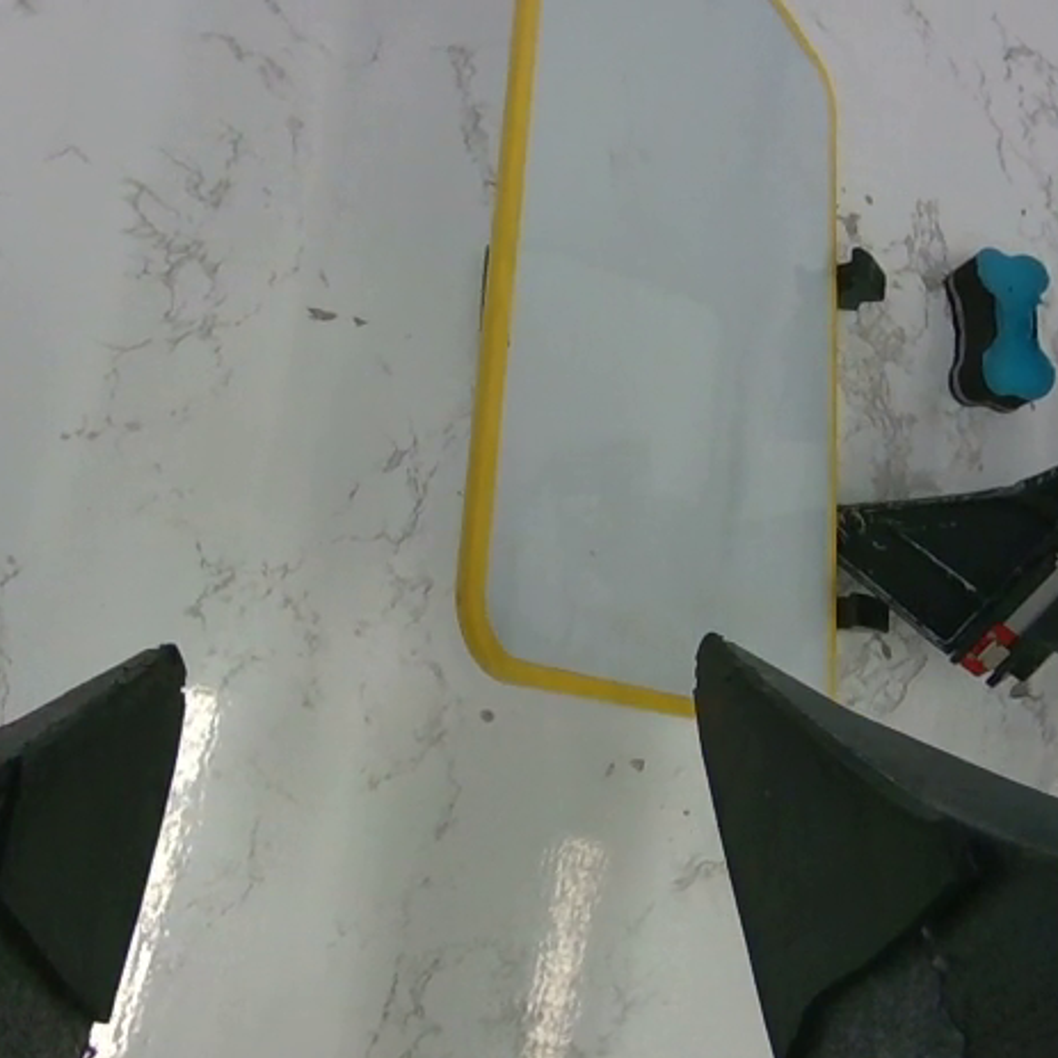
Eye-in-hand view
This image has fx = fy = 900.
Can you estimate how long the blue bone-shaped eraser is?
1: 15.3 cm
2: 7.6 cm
2
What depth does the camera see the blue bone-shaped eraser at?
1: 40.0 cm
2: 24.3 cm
1
